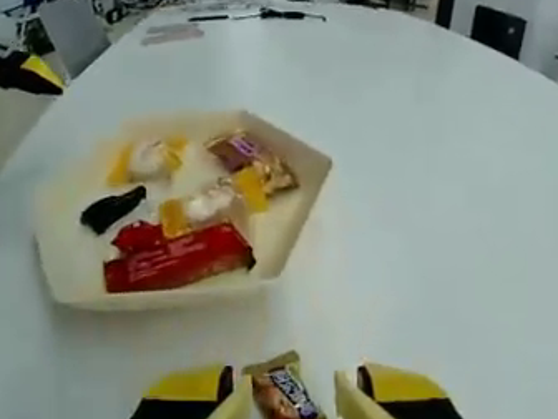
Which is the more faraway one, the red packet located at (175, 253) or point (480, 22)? Point (480, 22).
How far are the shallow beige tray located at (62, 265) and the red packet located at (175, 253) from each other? 7.7 cm.
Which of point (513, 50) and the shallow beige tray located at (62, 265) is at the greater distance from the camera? Point (513, 50).
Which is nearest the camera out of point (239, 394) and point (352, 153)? Point (239, 394).
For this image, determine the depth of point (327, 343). 16.9 cm.
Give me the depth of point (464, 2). 242.8 cm.
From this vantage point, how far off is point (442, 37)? 97.2 cm.
